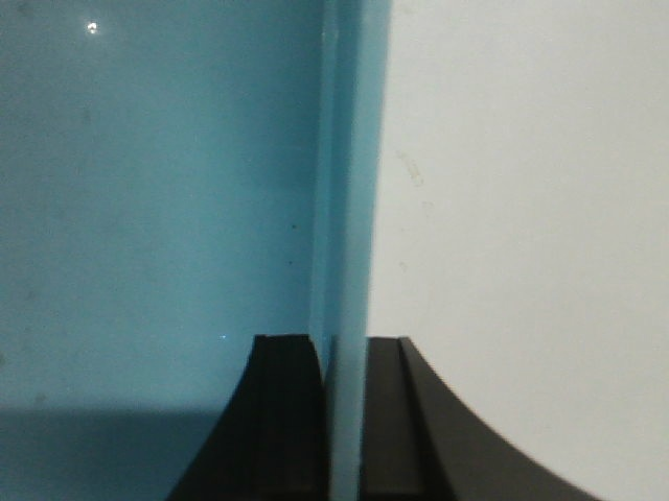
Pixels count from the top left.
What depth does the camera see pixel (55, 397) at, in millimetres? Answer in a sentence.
The camera is separated from pixel (55, 397) by 179 millimetres.
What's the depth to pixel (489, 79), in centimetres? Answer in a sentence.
Pixel (489, 79) appears at a camera distance of 17.9 centimetres.
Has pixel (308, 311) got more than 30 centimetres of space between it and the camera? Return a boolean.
false
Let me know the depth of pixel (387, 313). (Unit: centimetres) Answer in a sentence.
The camera is separated from pixel (387, 313) by 18.6 centimetres.
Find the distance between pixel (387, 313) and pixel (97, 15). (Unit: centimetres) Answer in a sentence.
As the crow flies, pixel (387, 313) to pixel (97, 15) is 13.7 centimetres.
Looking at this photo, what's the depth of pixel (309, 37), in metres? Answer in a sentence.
In this image, the depth of pixel (309, 37) is roughly 0.168 metres.
